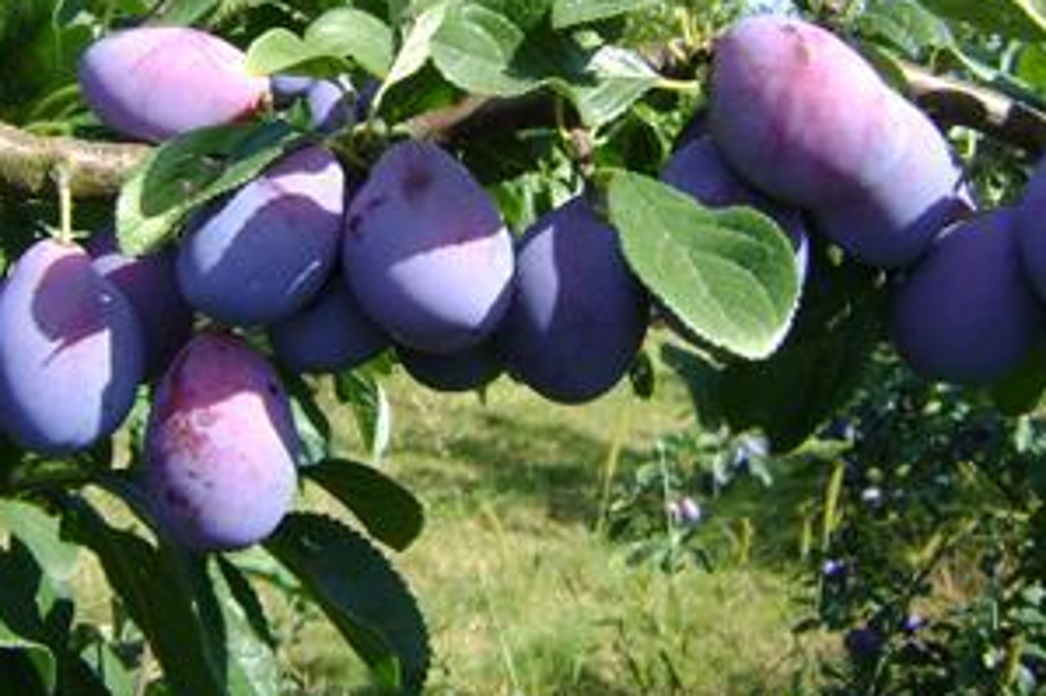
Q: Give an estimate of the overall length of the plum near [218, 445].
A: About 0.051 meters
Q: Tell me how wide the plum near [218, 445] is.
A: About 0.036 meters
